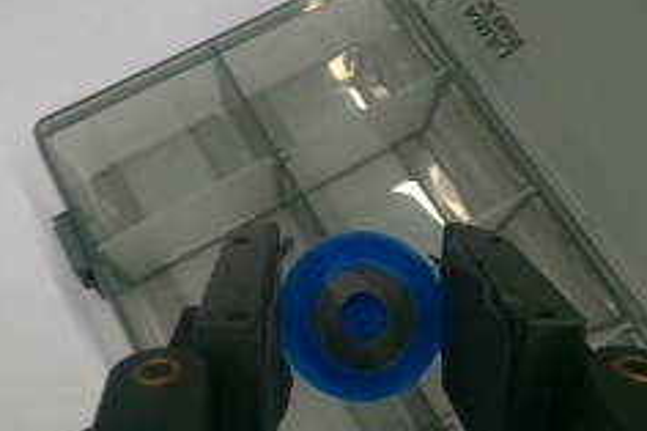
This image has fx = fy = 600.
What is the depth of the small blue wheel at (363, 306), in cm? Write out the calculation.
Physical span ≈ 2.6 cm
Endpoints: (363, 231), (363, 402)
Span in the image = 402 - 231 = 171 px
Distance = focal length * physical span / span in the image = 600 * 2.6 / 171 = 9.1 cm
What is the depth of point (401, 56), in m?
0.243
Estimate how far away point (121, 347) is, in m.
0.211
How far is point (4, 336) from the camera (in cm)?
21.2
